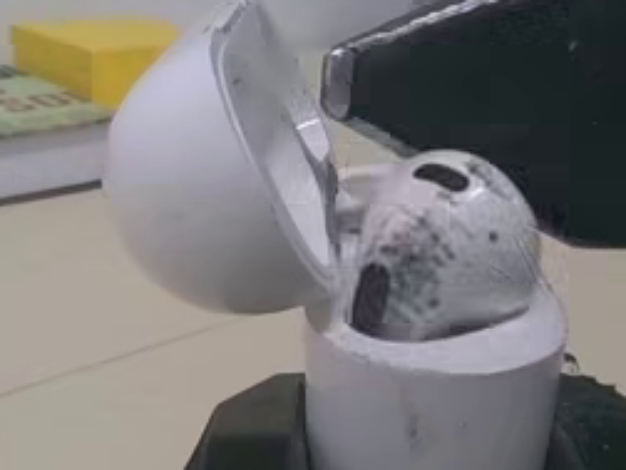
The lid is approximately 1.9 centimetres in width.
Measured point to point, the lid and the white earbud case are 2.7 centimetres apart.
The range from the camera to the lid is 6.7 centimetres.
